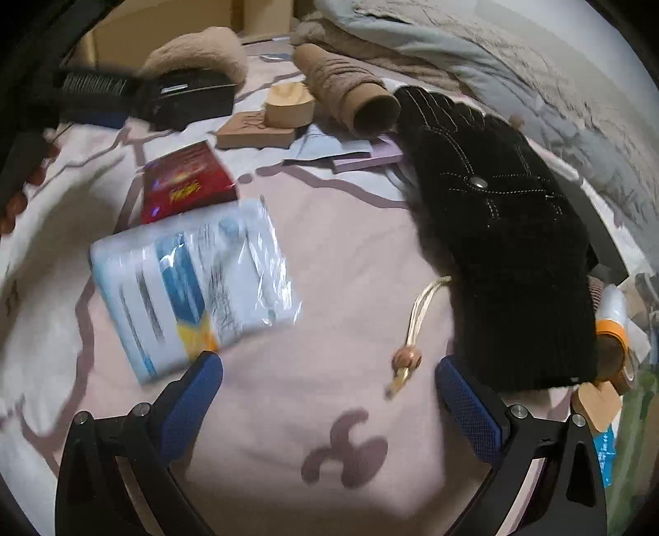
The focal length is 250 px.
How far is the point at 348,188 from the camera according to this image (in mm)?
158

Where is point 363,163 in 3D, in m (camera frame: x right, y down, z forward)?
(0.024, -0.088, 0.171)

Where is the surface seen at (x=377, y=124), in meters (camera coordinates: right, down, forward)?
(0.036, -0.128, 0.174)

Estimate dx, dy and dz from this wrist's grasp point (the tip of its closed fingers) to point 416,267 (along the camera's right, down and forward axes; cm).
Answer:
(4.4, -4.5, 0.0)

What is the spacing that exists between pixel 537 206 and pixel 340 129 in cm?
16.0

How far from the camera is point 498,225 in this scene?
108 millimetres

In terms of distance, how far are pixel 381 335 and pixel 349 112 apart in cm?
16.1

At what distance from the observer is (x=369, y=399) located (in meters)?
0.092

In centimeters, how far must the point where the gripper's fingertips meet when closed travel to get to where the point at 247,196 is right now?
10.5

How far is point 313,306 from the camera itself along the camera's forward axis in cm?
11.1

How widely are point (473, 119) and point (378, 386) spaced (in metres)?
0.235

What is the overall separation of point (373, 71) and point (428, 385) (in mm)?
603

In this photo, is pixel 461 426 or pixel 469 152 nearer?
pixel 461 426

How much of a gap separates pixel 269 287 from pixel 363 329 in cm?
4.5

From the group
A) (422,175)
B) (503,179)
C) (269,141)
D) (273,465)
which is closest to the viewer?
(273,465)

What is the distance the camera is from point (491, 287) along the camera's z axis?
0.098 m

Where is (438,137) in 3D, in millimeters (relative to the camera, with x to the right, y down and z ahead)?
(78, -107, 152)

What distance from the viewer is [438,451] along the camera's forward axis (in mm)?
81

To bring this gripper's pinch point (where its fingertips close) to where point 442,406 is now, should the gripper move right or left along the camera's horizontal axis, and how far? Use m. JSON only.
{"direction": "right", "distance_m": 0.046}

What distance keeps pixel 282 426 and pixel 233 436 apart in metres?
0.019

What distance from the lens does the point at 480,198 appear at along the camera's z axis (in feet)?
0.392

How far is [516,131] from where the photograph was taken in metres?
0.179

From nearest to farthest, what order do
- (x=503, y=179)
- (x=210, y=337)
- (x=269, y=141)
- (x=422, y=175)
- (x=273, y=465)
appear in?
(x=273, y=465) < (x=210, y=337) < (x=503, y=179) < (x=422, y=175) < (x=269, y=141)

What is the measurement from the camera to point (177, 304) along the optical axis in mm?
89

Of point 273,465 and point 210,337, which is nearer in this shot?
point 273,465

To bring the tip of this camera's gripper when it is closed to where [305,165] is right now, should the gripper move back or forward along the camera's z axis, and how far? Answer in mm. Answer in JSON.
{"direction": "forward", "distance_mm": 38}

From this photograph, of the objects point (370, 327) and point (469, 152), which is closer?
point (370, 327)
